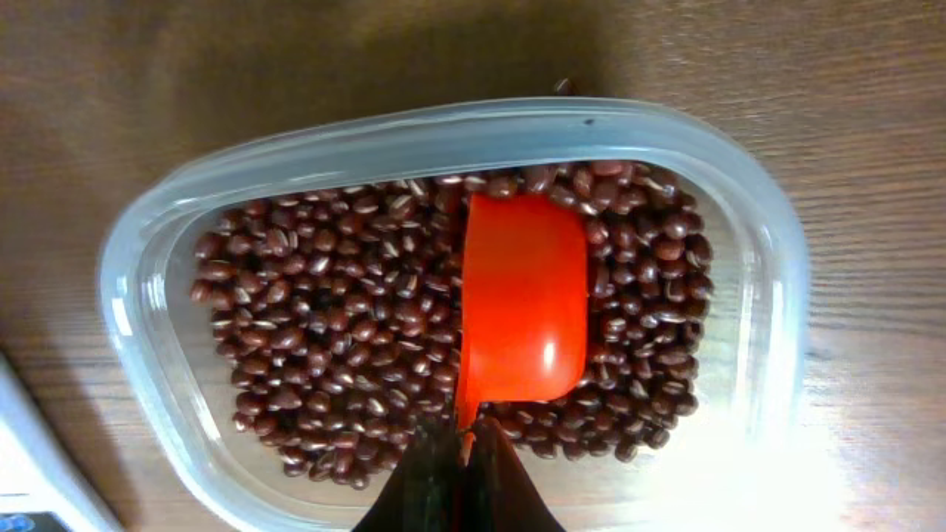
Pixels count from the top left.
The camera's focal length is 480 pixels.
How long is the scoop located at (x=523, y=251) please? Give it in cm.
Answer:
4.7 centimetres
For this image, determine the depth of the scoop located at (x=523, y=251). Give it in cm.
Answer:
10.6 centimetres
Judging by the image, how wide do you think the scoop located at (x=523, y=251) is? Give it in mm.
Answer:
29 millimetres
